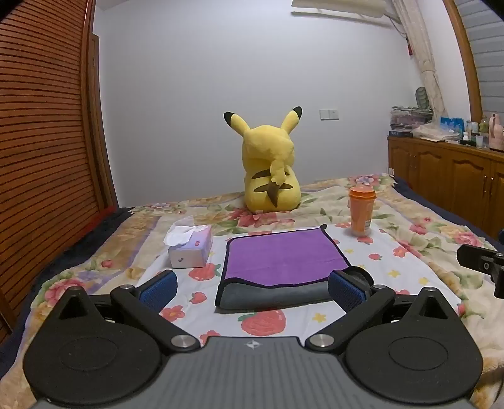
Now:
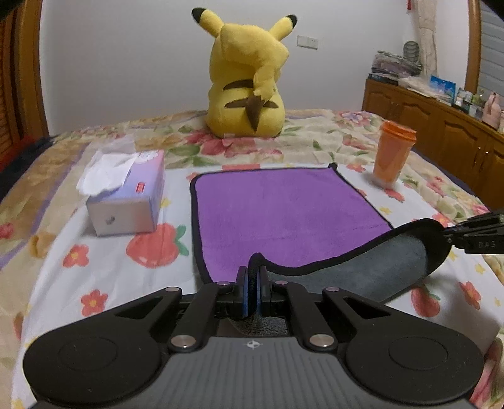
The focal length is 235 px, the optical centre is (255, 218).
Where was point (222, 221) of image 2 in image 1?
[240, 261]
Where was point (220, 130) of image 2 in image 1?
[253, 208]
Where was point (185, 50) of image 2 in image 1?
[228, 135]
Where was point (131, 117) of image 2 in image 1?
[190, 194]
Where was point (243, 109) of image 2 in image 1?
[265, 192]
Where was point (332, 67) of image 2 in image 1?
[354, 133]
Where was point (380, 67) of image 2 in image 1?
[396, 122]
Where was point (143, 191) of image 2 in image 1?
[199, 245]
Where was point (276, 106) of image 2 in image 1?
[291, 186]
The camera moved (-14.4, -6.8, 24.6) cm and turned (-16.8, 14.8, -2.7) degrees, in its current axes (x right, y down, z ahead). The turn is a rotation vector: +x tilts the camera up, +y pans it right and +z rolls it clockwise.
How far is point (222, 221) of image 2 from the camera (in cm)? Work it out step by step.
Match in image 1: (240, 261)
Lens distortion: small
Without the rotation = (240, 261) rotated by (16.8, -14.8, 2.7) degrees = (176, 189)
Parallax in x = 176 - 222 = -46 px
Pixels from centre = 176 - 255 = -79 px
Depth = (focal length × move right - pixels from centre × move ahead) / parallax = (235 × (-14.4) - (-79) × 24.6) / (-46) = (-3384 - (-1943.4)) / (-46) = -1440.6 / (-46) = 31.3 cm
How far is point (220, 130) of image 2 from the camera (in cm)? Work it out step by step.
Match in image 1: (253, 208)
Lens distortion: too large to triangulate
Depth ≈ 62.9 cm
